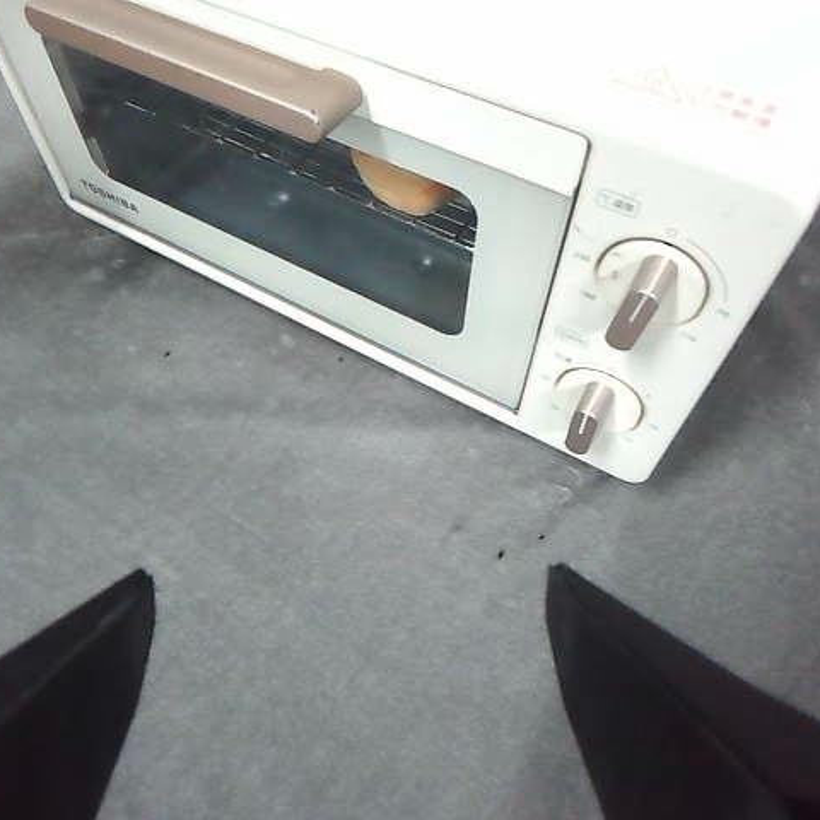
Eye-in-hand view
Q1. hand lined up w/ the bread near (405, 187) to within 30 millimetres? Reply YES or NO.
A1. NO

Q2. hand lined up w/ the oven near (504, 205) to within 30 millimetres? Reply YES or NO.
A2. NO

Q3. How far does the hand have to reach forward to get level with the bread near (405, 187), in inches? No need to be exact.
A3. Approximately 10 inches

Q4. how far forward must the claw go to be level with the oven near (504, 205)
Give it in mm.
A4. Approximately 176 millimetres

